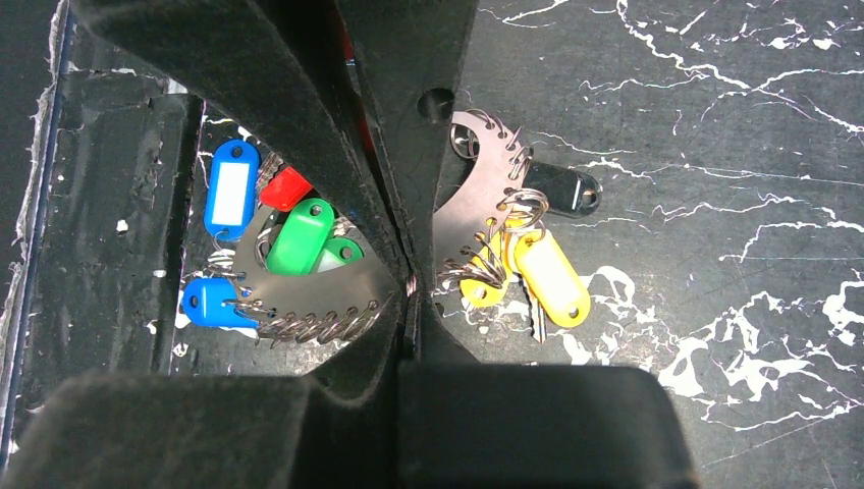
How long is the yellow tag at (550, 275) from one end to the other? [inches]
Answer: approximately 1.9 in
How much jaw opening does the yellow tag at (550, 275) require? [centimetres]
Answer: approximately 2.2 cm
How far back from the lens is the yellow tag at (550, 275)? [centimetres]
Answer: approximately 20.4 cm
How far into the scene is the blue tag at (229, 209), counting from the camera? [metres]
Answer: approximately 0.205 m
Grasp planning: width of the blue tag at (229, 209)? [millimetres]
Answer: approximately 20 mm
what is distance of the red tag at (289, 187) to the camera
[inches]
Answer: approximately 7.7 in
